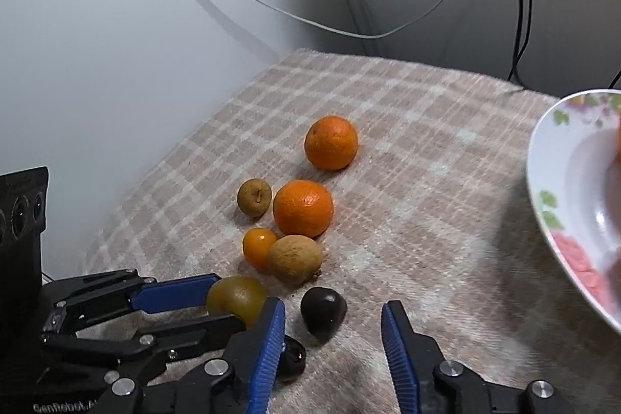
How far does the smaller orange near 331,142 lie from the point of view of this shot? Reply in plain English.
Looks like 0.204m.

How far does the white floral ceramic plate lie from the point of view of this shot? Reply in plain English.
Looks like 0.130m.

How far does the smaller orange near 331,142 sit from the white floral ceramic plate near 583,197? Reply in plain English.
0.162m

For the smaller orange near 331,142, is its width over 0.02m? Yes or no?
Yes.

